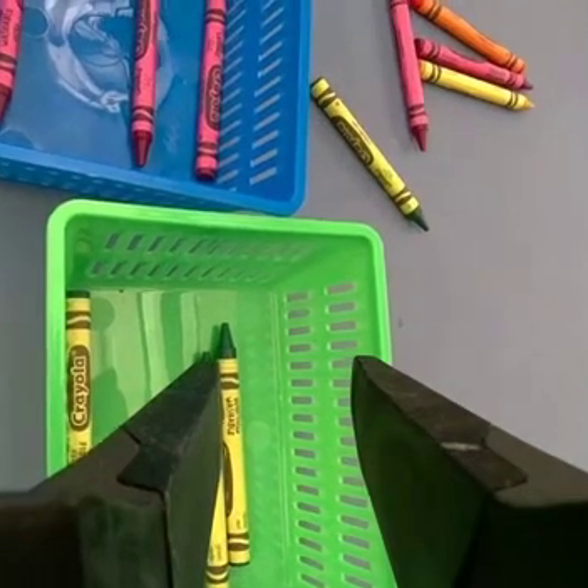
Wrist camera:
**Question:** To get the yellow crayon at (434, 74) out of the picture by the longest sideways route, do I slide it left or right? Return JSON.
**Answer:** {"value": "left"}

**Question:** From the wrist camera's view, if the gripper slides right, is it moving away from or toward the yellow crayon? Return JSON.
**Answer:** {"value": "toward"}

